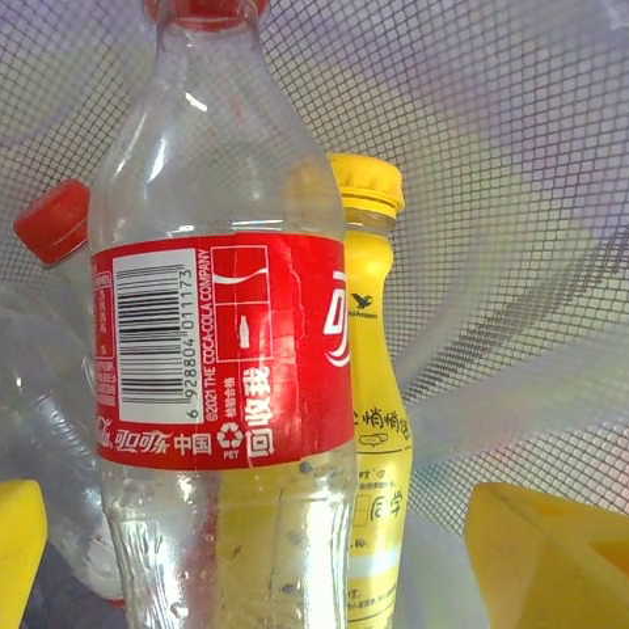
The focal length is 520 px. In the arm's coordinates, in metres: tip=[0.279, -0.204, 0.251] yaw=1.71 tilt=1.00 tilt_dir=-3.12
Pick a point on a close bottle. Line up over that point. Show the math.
Close bottle: pixel (224, 531)
Where the gripper would land: (254, 475)
Gap right in the picture ≈ -0.004 m
Gap up in the picture ≈ -0.009 m
Picture right, in the arm's axes = (cos(yaw), sin(yaw)) = (cos(1.71), sin(1.71)) = (-0.139, 0.990)
Picture up, in the arm's axes = (-sin(yaw), cos(yaw)) = (-0.990, -0.139)
Move = gap right × picture right + gap up × picture up = -0.004 × (-0.139, 0.990) + (-0.009) × (-0.990, -0.139) = (0.009, -0.003) m
Goal = tip + move = (0.279, -0.204) + (0.009, -0.003) = (0.288, -0.207) m
Distance to move = √(0.009² + (-0.003)²) = 0.009 m
Lined up before moving (within 0.02 m)? 0.009 < 0.02, so yes
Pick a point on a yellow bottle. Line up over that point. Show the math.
Yellow bottle: pixel (370, 182)
Where the gripper would land: (254, 475)
Gap right in the picture ≈ 0.038 m
Gap up in the picture ≈ 0.093 m
Picture right, in the arm's axes = (cos(yaw), sin(yaw)) = (cos(1.71), sin(1.71)) = (-0.139, 0.990)
Picture up, in the arm's axes = (-sin(yaw), cos(yaw)) = (-0.990, -0.139)
Move = gap right × picture right + gap up × picture up = 0.038 × (-0.139, 0.990) + 0.093 × (-0.990, -0.139) = (-0.097, 0.025) m
Goal = tip + move = (0.279, -0.204) + (-0.097, 0.025) = (0.182, -0.179) m
Distance to move = √((-0.097)² + 0.025²) = 0.100 m
Lined up before moving (within 0.02 m)? 0.100 ≥ 0.02, so no
